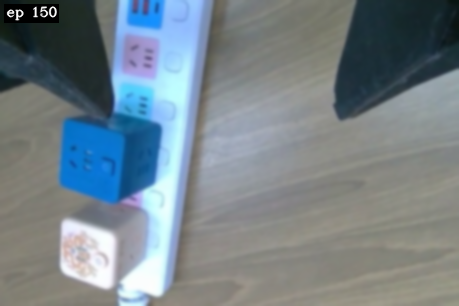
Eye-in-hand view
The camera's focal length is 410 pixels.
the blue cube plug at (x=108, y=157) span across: 82 mm
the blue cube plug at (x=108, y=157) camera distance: 312 mm
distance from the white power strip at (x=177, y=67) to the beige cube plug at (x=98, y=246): 163 mm
